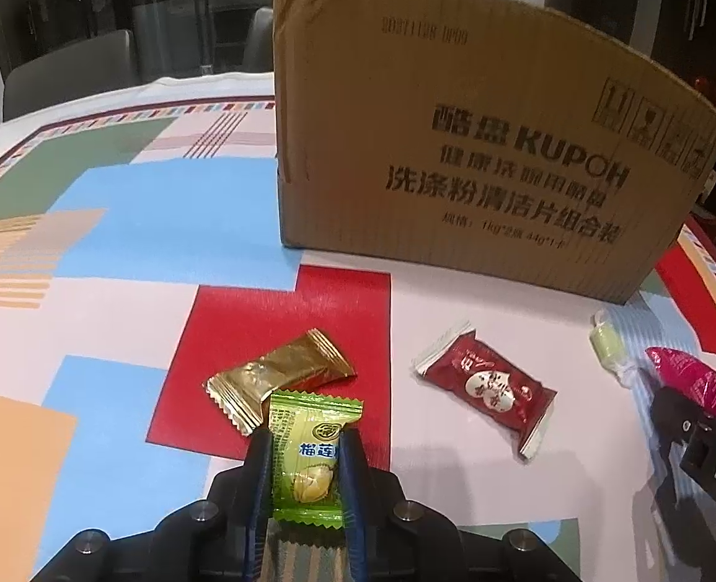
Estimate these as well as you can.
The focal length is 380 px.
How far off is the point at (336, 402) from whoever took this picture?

0.122 m, roughly.

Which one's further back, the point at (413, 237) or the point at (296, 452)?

The farther one is the point at (413, 237).

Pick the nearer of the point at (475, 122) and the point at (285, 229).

The point at (475, 122) is in front.

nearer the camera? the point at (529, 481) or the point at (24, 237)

The point at (529, 481), I think.

